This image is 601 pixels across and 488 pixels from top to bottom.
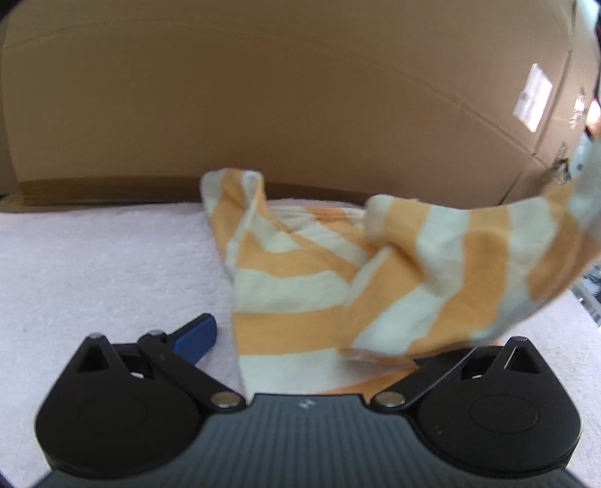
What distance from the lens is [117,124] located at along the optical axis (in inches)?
6.92

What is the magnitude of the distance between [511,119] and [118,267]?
0.464 meters

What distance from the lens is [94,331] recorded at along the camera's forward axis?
120 mm

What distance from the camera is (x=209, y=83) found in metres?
0.181

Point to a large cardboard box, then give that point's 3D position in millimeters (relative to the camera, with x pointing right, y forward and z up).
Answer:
(301,98), at (-7, 213, 128)

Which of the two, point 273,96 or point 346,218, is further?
point 346,218

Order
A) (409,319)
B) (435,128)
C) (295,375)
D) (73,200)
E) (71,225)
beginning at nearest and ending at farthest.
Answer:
(409,319)
(295,375)
(71,225)
(73,200)
(435,128)

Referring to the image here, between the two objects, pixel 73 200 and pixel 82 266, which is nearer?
pixel 82 266

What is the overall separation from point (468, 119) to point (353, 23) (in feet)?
0.594

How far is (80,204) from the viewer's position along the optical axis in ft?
0.633

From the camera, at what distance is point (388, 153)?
0.278 m

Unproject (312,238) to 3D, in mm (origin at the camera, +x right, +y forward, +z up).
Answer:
(3, 215, 9)

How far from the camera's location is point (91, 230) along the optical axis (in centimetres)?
17.2

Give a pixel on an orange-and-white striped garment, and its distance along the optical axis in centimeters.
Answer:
[312,285], 17.4 centimeters

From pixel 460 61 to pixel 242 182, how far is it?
25.3 centimetres

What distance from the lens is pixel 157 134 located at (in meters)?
0.197

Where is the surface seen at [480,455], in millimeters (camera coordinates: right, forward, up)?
(32, 35, -39)

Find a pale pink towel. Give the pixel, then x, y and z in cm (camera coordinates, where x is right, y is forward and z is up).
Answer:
[94,263], at (-14.9, 15.3, -0.9)

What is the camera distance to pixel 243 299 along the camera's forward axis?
154mm

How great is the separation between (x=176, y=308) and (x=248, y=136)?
154mm
